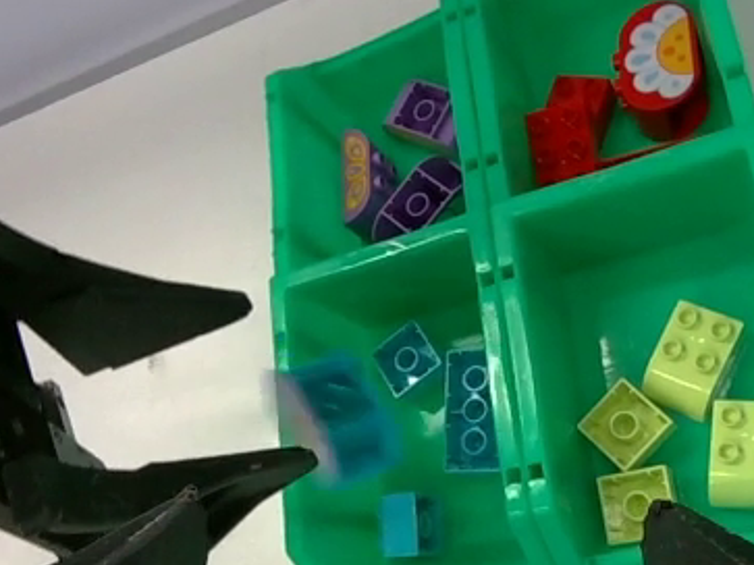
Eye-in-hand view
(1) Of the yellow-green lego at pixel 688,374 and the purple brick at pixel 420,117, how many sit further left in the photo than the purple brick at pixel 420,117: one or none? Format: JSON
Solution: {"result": "none"}
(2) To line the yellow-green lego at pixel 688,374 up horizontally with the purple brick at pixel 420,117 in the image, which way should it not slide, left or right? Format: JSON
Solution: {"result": "right"}
